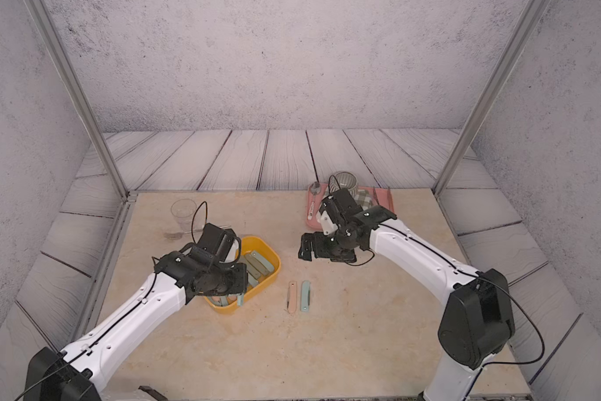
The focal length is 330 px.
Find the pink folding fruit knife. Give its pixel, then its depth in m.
(291, 300), 0.951 m
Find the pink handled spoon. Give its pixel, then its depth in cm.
(315, 187), 123.1 cm
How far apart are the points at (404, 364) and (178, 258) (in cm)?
64.9
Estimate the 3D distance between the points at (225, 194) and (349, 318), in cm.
61.3
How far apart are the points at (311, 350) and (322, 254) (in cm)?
27.2
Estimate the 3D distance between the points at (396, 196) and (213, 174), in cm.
67.5
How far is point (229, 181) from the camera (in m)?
1.239
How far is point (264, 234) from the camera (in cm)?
112.0
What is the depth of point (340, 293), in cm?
96.9
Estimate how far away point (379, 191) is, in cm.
121.2
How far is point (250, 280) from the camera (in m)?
0.986
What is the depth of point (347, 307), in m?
0.941
